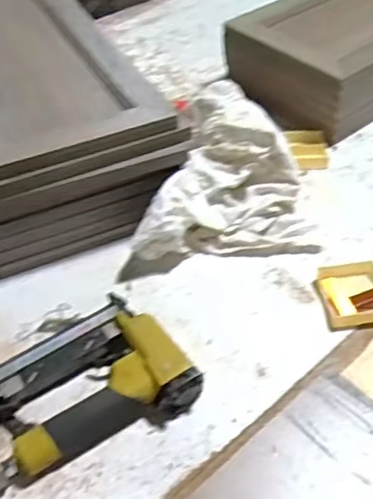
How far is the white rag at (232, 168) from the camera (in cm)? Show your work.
Edge pixels: (130, 243), (324, 243)
Physical size ~ 24.4 cm
Size in pixels = 324 - 130 = 194 px
Focal length ~ 590 px
Depth = focal length * physical size / size in pixels = 590 * 24.4 / 194 = 74.2 cm
